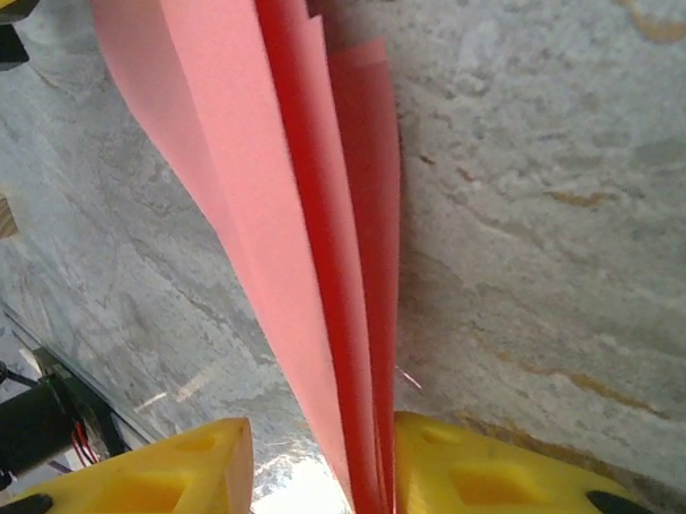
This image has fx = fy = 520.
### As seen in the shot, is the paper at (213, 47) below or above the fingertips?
In the shot, the paper at (213, 47) is above the fingertips.

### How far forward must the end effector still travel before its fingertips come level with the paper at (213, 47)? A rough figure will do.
I'd say 0.03 metres.

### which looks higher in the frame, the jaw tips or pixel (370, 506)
In the frame, the jaw tips appear higher than pixel (370, 506).

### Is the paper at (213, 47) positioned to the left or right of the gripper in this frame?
left

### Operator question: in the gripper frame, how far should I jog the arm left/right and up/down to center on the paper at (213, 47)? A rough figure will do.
It's 0.02 metres left and 0.06 metres up.

